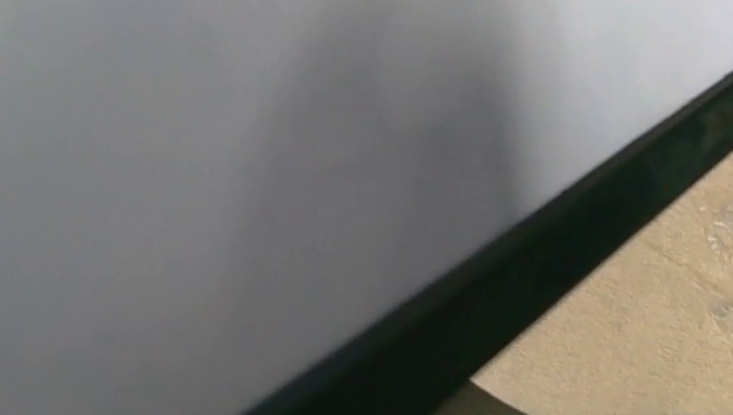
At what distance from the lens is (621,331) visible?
16.1 centimetres

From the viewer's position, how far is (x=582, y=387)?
16.2cm

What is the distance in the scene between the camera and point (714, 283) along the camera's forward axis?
0.162 metres

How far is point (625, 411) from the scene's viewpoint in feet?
0.538

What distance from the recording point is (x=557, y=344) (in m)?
0.160

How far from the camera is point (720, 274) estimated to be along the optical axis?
0.532 ft

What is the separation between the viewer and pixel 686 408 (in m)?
0.166
